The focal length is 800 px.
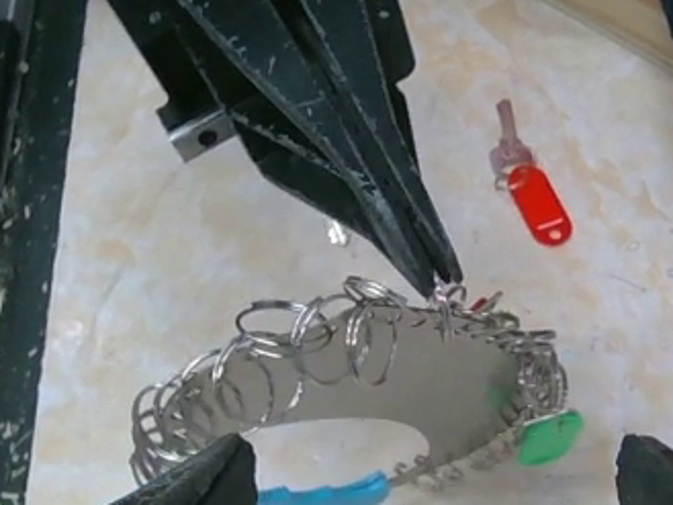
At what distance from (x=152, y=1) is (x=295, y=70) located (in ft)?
0.142

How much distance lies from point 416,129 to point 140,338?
0.591ft

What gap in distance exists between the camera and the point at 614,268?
0.389 metres

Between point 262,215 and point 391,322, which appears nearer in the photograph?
point 391,322

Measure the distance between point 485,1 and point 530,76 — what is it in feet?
0.205

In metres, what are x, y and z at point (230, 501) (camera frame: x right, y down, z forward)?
(-0.018, 0.043, 0.137)

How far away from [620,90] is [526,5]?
0.082 meters

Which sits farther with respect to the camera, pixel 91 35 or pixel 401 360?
pixel 91 35

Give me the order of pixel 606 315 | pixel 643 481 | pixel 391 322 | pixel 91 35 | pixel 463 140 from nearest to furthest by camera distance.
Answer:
pixel 643 481 → pixel 391 322 → pixel 606 315 → pixel 463 140 → pixel 91 35

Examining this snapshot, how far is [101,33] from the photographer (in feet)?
1.646

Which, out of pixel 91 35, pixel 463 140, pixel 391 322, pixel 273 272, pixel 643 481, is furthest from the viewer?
pixel 91 35

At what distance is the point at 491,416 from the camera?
23.4 centimetres

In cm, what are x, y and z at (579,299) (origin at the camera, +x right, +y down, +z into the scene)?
(11.9, 2.3, 38.3)

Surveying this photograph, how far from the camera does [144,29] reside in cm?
22.1

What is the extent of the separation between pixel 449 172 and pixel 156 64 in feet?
0.715

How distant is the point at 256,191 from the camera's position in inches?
17.10

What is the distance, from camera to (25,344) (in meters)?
0.420

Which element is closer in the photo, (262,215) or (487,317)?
(487,317)

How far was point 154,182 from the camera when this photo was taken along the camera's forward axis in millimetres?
444

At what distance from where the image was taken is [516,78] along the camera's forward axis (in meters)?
0.456

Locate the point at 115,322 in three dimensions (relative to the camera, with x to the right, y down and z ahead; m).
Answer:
(-0.105, 0.034, 0.404)

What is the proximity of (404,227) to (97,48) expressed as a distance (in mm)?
348

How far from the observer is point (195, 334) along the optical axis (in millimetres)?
396
